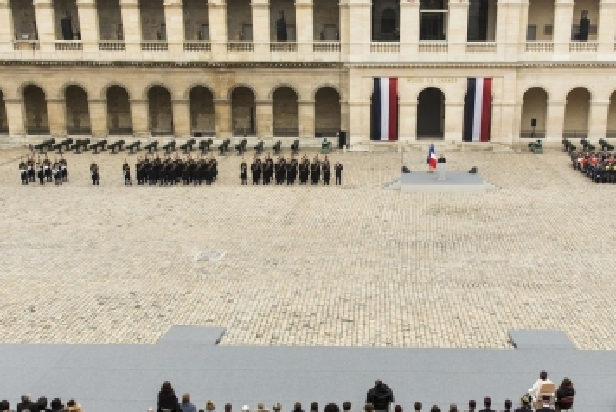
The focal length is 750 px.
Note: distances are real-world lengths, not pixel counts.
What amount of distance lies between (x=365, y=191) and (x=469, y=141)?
13.6 m

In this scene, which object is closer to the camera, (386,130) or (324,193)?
(324,193)

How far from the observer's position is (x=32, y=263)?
26939 millimetres

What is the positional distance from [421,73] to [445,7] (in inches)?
226

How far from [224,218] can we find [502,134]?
915 inches

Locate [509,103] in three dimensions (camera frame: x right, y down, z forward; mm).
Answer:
(13013, -6641, 47586)

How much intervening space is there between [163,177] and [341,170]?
9343 millimetres

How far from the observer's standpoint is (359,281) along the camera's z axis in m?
24.3

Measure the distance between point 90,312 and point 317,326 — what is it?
268 inches

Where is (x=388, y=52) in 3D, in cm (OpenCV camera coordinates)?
(515, -972, 4761)

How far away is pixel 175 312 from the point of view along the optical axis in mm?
22245

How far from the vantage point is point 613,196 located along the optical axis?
35135 millimetres

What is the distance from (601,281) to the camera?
2380 centimetres

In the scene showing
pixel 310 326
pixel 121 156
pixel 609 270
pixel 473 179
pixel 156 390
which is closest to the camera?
pixel 156 390

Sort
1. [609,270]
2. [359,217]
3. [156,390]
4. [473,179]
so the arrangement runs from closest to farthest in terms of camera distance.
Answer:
[156,390], [609,270], [359,217], [473,179]

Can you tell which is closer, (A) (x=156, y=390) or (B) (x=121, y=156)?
(A) (x=156, y=390)

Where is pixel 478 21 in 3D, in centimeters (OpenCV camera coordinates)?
(1157, -1247, 5034)

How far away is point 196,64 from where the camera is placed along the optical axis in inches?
1946

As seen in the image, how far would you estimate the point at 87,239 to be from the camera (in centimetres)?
2969

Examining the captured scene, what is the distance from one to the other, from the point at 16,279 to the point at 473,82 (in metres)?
31.4

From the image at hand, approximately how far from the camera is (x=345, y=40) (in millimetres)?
48190

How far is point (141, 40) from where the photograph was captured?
50.2 meters

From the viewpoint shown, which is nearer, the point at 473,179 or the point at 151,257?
the point at 151,257
